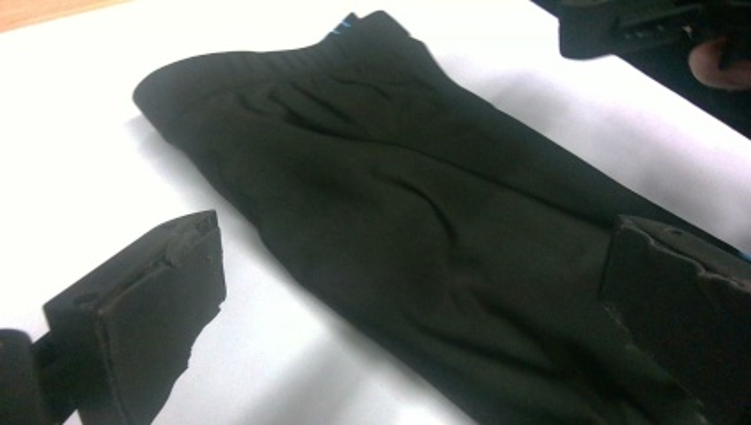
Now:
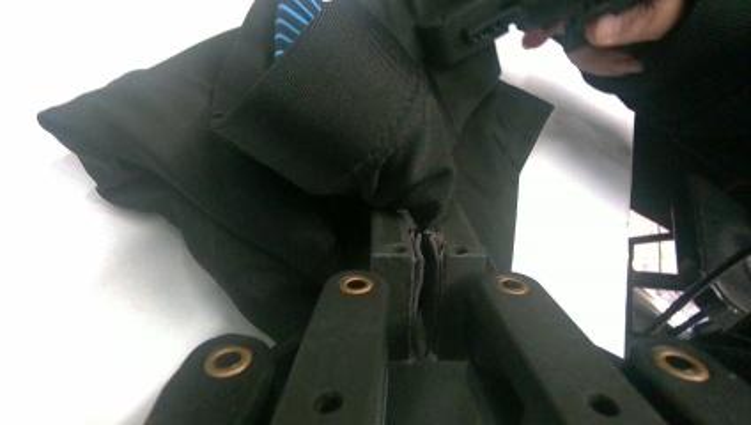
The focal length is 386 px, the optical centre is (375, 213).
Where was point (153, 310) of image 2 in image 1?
out of view
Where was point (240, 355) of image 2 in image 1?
on the gripper
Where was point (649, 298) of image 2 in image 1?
out of view
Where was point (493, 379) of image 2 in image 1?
on the gripper
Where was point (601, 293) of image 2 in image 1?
out of view
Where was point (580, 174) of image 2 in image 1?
out of view
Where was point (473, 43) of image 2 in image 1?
moved
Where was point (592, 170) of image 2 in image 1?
out of view
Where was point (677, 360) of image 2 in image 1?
on the gripper
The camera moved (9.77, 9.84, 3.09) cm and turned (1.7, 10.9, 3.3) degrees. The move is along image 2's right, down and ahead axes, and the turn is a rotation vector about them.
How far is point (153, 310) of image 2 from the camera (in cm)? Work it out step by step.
Match in image 1: out of view, so can't triangulate
Depth ≈ 11.0 cm
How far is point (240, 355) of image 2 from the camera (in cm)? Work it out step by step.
Match in image 1: it moves with the camera, so can't triangulate
Depth ≈ 5.9 cm
